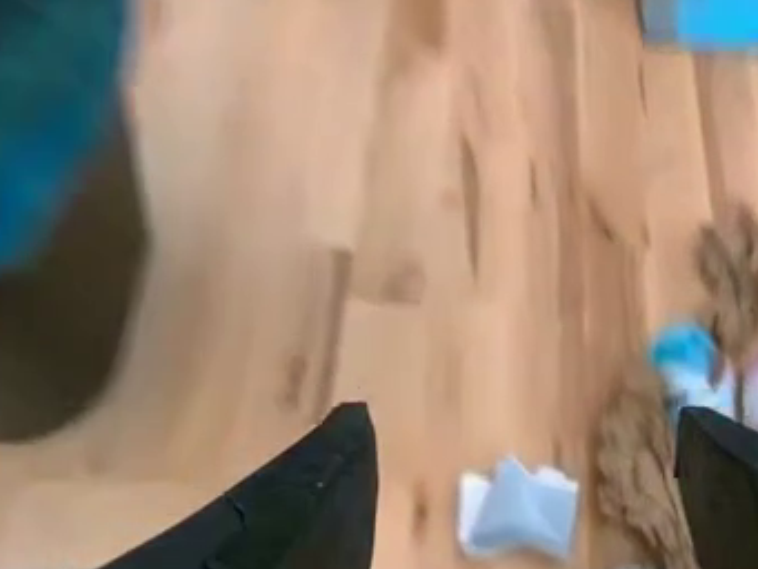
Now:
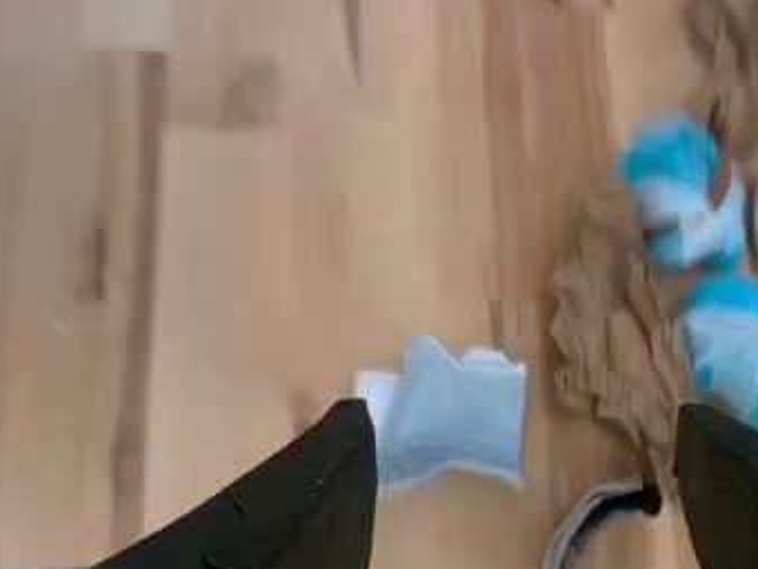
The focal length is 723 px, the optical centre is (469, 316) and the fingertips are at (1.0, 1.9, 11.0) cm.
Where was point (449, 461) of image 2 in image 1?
[518, 547]
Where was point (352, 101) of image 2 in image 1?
[470, 294]
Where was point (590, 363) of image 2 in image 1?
[623, 484]
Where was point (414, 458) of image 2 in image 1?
[494, 543]
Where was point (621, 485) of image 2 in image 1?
out of view
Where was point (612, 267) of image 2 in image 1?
[640, 421]
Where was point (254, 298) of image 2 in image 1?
[394, 417]
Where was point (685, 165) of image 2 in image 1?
[694, 356]
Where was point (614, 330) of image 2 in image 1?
[640, 464]
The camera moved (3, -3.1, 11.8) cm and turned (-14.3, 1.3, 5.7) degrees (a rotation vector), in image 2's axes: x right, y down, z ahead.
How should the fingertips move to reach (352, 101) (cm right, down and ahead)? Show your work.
In image 1: (470, 294)
Lens distortion: small
With the camera's turn undone = (470, 294) rotated by (14.3, -1.3, -5.7) degrees = (442, 109)
Disparity in x = 442 − 352 = 90 px
Pixels from centre = 442 − 469 = -27 px
Depth = (focal length × move right − pixels from centre × move ahead) / disparity = (723 × 3 − (-27) × 11.8) / 90 = (2169 − (-318.6)) / 90 = 2487.6 / 90 = 27.6 cm
Right of the camera = (x − centre x) × depth / focal length = (352 − 469) × 27.6 / 723 = -4.5 cm
Down from the camera = (y − centre y) × depth / focal length = (101 − 316) × 27.6 / 723 = -8.2 cm
Offset = (right, down, depth) − fingertips = (-4.5, -8.2, 27.6) − (1.0, 1.9, 11.0) = (-5.5, -10.1, 16.6) cm
Would closing now pinch that exact spot? no
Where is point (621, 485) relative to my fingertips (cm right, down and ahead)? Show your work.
In image 1: out of view, so can't triangulate
Estimated depth ≈ 24.7 cm
Right of the camera = (x − centre x) × depth / focal length = (621 − 469) × 24.7 / 723 = 5.2 cm
Down from the camera = (y − centre y) × depth / focal length = (485 − 316) × 24.7 / 723 = 5.8 cm
Offset = (right, down, depth) − fingertips = (5.2, 5.8, 24.7) − (1.0, 1.9, 11.0) = (4.2, 3.9, 13.7) cm
Would closing now pinch that exact spot? no
